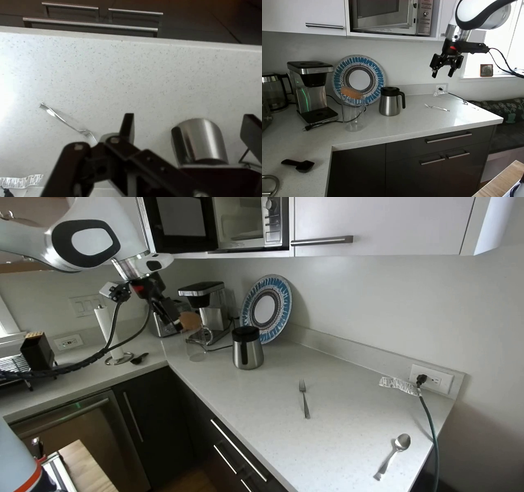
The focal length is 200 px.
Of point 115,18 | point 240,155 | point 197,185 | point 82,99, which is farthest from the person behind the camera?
point 240,155

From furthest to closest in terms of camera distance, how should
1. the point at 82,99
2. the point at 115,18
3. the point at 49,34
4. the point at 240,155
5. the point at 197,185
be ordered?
the point at 240,155
the point at 115,18
the point at 82,99
the point at 49,34
the point at 197,185

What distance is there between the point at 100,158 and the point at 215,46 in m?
0.43

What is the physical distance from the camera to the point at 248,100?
0.53 meters

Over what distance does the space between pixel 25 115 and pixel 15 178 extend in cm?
30.3

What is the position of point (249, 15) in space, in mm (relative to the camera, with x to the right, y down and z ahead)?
(511, -357, 824)

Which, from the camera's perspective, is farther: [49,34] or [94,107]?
[94,107]

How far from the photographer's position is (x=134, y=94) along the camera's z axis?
1.773 ft

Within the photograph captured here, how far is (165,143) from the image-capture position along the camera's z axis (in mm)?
651

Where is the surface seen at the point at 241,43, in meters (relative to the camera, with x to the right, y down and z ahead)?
(0.308, -0.154, 0.533)

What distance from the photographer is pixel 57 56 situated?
488 millimetres

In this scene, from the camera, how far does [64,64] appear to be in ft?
1.64

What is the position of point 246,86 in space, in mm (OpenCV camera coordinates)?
(304, -31, 503)

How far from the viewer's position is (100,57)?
18.92 inches

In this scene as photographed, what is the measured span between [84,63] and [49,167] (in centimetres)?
46.1

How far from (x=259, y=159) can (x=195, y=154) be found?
37.7 cm

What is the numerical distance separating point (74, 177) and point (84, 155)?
16mm

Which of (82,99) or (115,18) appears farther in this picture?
(115,18)

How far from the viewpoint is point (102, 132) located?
635mm

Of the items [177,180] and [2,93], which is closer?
[177,180]

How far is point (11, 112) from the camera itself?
1.972 ft

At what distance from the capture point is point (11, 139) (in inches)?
26.45

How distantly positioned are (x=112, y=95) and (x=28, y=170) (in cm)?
47.8
